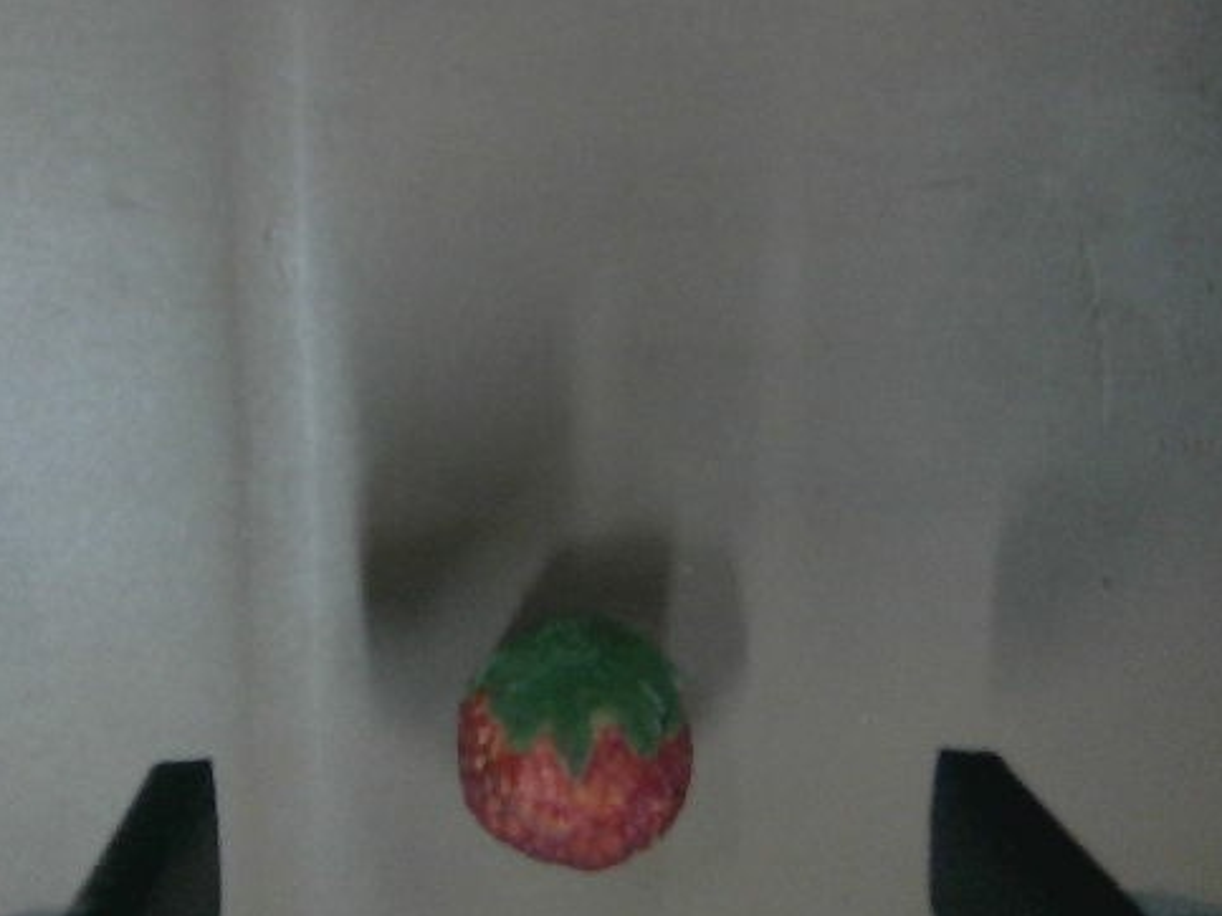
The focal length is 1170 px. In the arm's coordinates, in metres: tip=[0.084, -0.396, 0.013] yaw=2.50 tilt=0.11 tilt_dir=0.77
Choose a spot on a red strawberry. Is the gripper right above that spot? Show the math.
Red strawberry: at (573, 732)
Going straight down, the gripper lands at: (570, 791)
Offset right in the picture ≈ 0.000 m
Offset up in the picture ≈ 0.014 m
Picture right, in the arm's axes = (cos(yaw), sin(yaw)) = (cos(2.50), sin(2.50)) = (-0.801, 0.598)
Picture up, in the arm's axes = (-sin(yaw), cos(yaw)) = (-0.598, -0.801)
Move = offset right × picture right + offset up × picture up = 0.000 × (-0.801, 0.598) + 0.014 × (-0.598, -0.801) = (-0.008, -0.011) m
New position = tip + move = (0.084, -0.396) + (-0.008, -0.011) = (0.076, -0.407) m
Distance to move = √((-0.008)² + (-0.011)²) = 0.014 m
Lined up (within 0.02 m)? 0.014 < 0.02, so yes
